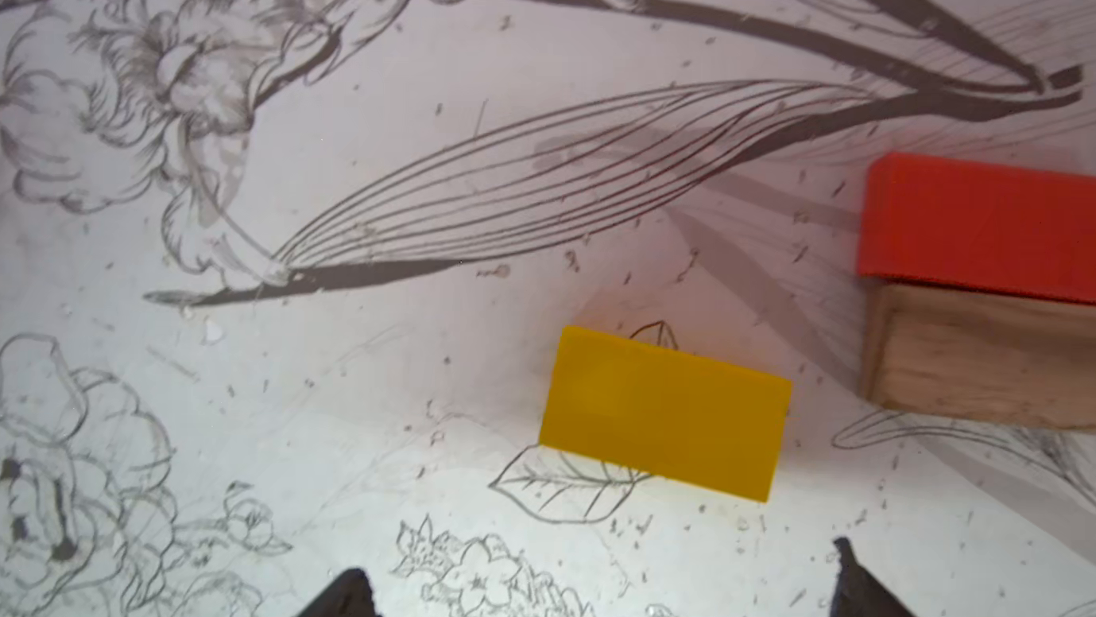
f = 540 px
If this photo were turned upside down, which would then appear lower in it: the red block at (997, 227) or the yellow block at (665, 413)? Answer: The red block.
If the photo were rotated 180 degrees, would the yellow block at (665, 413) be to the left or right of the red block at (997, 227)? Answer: Right.
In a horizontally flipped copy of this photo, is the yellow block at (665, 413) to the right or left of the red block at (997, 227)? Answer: Right.
